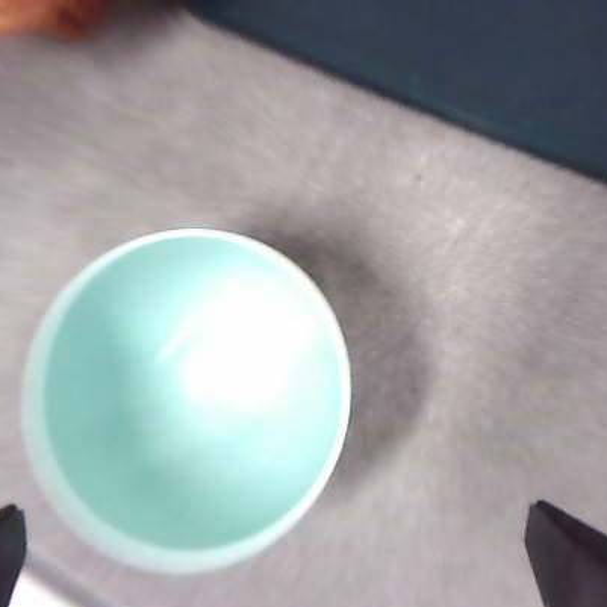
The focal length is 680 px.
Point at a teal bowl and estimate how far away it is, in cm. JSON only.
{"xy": [189, 397], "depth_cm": 29.3}
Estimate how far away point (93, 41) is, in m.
0.326
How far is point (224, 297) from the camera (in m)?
0.286
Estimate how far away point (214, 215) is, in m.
0.305
